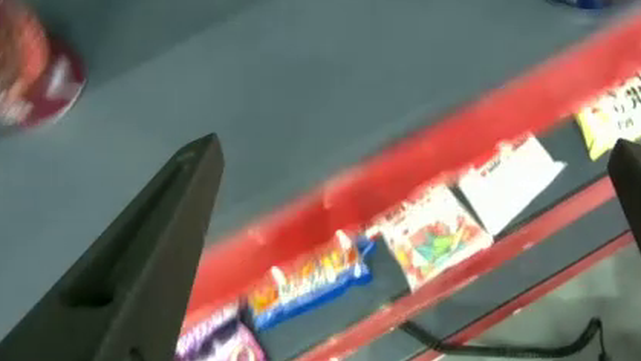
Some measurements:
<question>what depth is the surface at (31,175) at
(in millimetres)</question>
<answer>349 millimetres</answer>
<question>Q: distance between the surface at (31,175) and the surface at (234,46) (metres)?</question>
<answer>0.16 metres</answer>
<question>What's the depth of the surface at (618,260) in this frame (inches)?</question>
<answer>41 inches</answer>
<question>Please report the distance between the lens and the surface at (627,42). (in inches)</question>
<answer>11 inches</answer>
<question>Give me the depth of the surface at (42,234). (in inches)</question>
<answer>13 inches</answer>
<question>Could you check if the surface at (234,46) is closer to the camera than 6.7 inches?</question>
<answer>Nope</answer>
